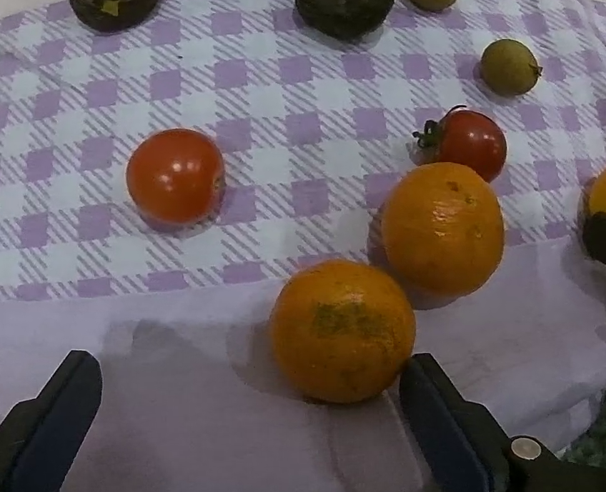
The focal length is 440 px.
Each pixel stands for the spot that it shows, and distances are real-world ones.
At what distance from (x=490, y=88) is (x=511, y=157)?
0.103 feet

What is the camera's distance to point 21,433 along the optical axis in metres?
0.07

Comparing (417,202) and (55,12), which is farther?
(55,12)

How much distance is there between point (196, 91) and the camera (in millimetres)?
154

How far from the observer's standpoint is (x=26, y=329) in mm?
131

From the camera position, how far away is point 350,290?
116 mm

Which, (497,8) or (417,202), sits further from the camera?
(497,8)

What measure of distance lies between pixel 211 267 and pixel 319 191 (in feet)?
0.15

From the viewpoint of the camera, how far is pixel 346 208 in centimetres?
15.1

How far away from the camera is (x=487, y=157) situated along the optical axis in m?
0.14

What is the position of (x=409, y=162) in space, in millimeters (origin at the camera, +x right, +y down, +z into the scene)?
(40, -30, 157)

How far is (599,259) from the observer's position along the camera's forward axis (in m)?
0.15

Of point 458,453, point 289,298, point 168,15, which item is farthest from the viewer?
point 168,15

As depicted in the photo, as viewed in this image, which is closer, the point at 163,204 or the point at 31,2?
the point at 163,204

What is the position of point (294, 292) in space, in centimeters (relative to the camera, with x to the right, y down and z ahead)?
(-0.2, 1.2, 11.8)

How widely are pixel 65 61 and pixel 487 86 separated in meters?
0.18

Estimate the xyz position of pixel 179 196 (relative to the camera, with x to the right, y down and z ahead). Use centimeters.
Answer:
(-3.6, -1.5, 12.5)

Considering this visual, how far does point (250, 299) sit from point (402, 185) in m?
0.06

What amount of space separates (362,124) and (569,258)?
0.332ft

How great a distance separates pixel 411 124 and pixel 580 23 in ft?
0.41

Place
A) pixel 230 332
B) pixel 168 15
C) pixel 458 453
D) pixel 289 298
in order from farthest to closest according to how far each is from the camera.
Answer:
pixel 168 15 > pixel 230 332 > pixel 289 298 > pixel 458 453

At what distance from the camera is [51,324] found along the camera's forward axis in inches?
5.21

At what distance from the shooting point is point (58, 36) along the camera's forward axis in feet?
0.50
